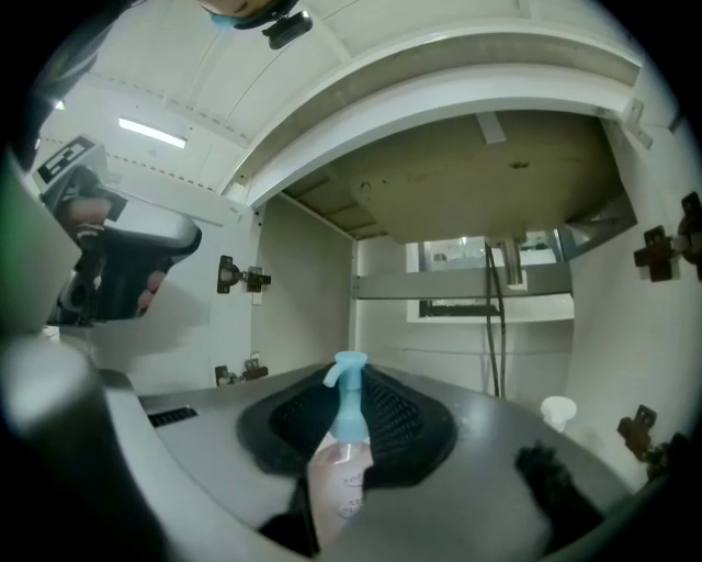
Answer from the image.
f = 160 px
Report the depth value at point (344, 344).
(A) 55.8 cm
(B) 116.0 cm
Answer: A
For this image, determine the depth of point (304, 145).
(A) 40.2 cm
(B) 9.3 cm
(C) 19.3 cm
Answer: C
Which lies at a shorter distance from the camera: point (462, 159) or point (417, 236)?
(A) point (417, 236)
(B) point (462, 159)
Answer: B
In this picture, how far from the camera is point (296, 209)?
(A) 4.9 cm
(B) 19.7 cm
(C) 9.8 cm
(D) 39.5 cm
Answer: D
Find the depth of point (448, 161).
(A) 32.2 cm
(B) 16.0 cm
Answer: B
